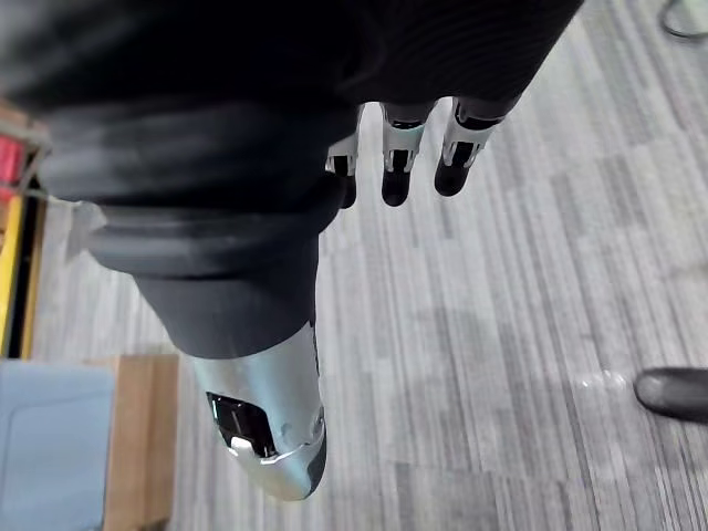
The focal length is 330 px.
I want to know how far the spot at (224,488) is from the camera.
960 mm
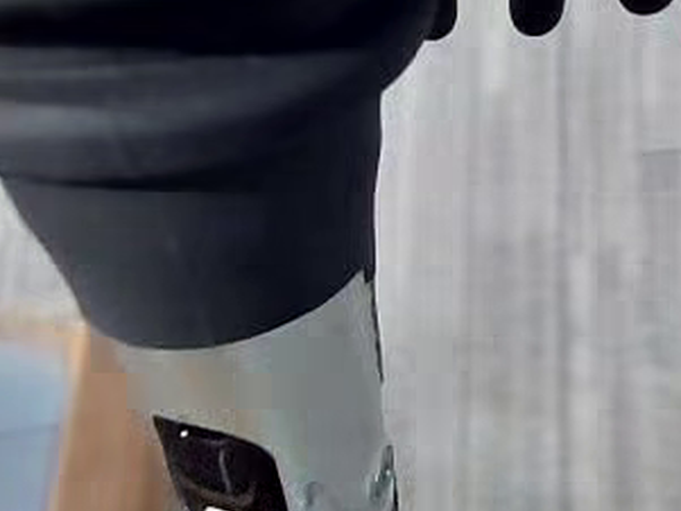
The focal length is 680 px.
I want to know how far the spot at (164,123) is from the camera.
55 mm
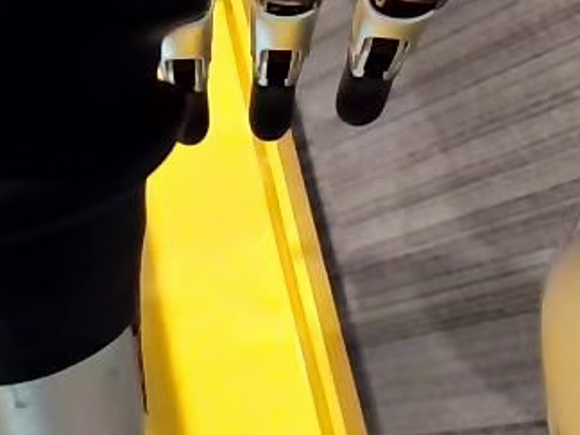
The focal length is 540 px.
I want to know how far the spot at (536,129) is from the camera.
587 mm
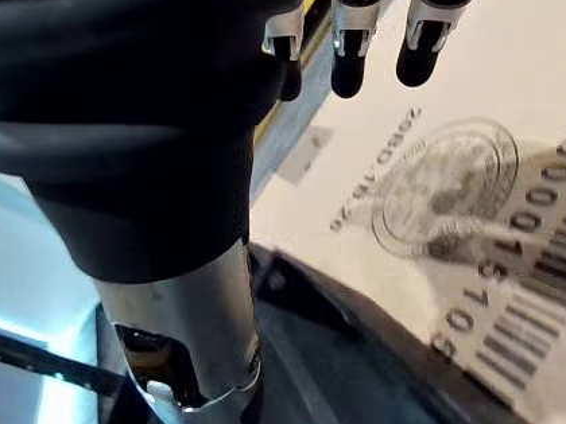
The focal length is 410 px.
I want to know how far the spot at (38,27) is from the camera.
45 mm
